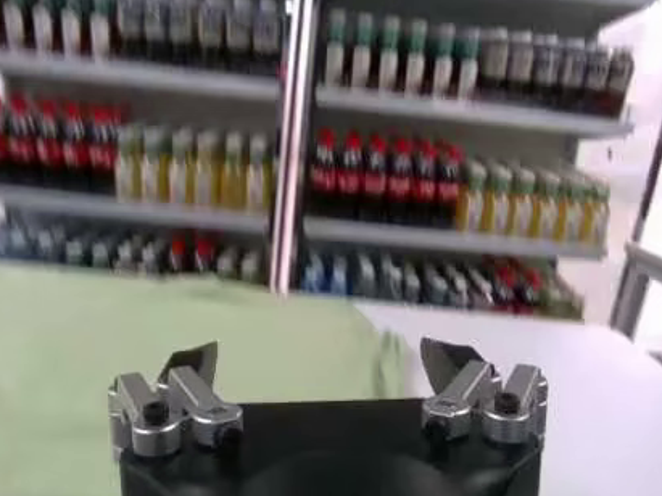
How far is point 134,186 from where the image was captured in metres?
0.97

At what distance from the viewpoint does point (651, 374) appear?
17.81 inches

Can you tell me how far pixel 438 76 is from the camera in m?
0.94

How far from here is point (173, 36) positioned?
0.97m

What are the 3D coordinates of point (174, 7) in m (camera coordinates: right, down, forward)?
(-0.276, -0.423, 0.961)

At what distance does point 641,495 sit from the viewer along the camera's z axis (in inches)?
12.45

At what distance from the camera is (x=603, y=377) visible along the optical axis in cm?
43.5

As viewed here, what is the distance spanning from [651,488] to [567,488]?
2.39 inches

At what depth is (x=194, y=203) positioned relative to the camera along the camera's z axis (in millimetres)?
980

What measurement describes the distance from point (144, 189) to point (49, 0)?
14.31 inches

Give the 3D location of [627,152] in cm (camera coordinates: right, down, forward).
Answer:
(86.4, -27.8, 156.1)

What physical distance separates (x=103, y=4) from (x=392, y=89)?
1.735 ft

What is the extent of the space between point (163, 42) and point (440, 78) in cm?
49.8

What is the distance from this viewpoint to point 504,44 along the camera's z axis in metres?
0.97

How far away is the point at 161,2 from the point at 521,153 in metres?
0.76

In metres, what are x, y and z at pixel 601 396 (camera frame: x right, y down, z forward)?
(0.210, 0.116, 0.407)

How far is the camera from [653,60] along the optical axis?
148.2 centimetres
